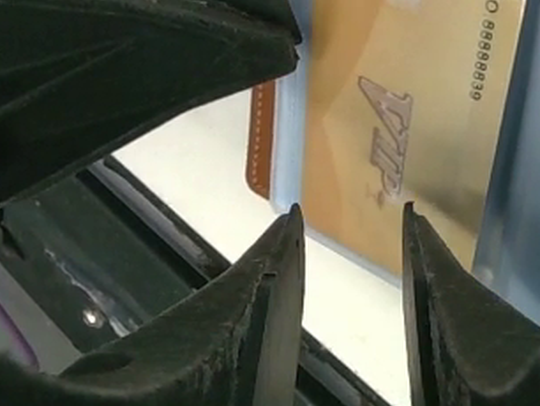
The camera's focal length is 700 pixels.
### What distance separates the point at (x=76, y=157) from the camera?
16.6 cm

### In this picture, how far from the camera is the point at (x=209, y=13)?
14.8 cm

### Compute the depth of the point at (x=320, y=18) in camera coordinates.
16.3 cm

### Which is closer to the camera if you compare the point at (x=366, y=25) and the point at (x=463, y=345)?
The point at (x=463, y=345)

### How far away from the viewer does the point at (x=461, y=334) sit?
8.2 cm

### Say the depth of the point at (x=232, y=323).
9.1 cm

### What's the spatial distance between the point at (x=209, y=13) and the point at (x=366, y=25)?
3.5 cm

